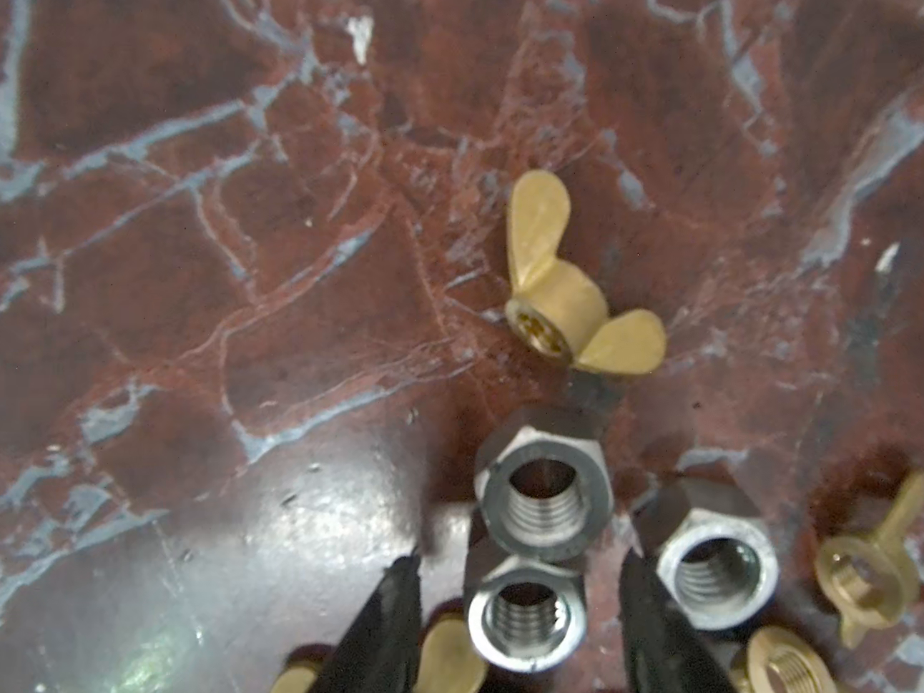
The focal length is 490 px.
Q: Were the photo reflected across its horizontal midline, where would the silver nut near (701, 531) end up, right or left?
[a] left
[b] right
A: b
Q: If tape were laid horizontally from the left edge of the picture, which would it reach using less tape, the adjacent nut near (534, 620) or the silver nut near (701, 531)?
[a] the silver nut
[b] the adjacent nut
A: b
